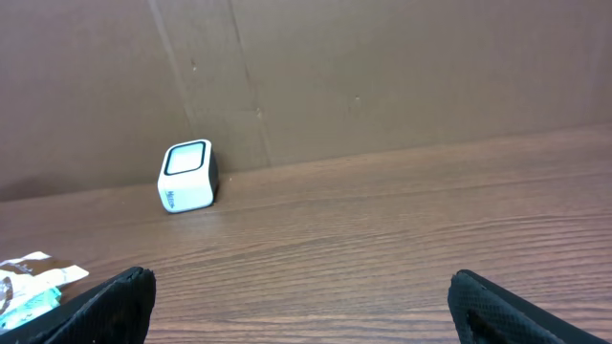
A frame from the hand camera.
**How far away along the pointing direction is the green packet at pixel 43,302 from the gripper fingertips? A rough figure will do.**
Looks like 17 cm.

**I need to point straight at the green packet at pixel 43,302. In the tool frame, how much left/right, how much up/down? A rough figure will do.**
You'd move 29 cm to the left and 20 cm down.

